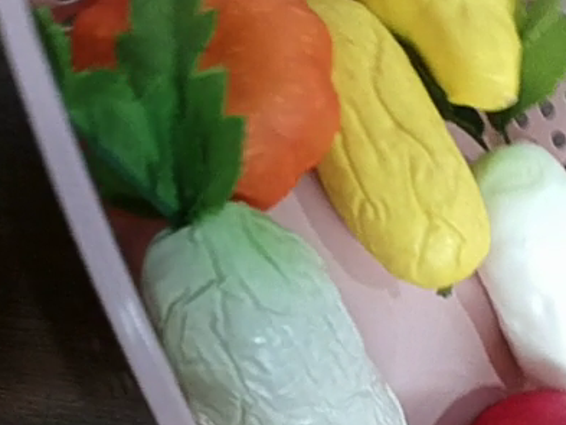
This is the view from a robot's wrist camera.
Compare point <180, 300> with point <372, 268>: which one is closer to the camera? point <180, 300>
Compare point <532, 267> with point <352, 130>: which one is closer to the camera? point <352, 130>
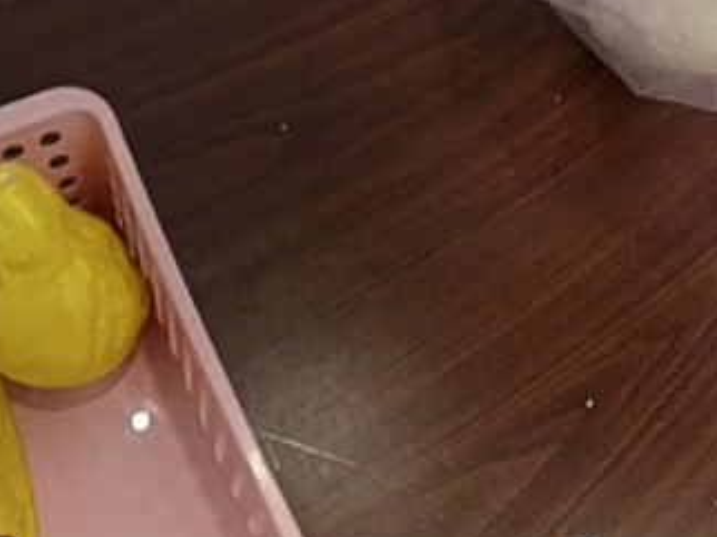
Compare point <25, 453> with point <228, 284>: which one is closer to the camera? point <25, 453>
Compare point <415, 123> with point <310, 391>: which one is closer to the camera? point <310, 391>
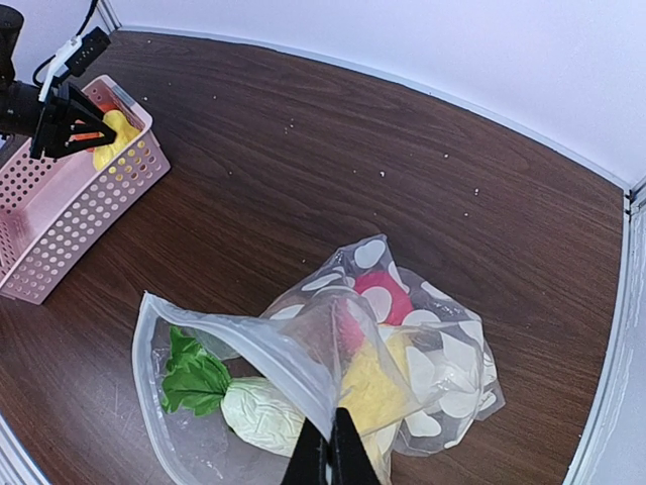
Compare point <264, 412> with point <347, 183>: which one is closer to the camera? point <264, 412>
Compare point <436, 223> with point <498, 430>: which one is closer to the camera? point <498, 430>
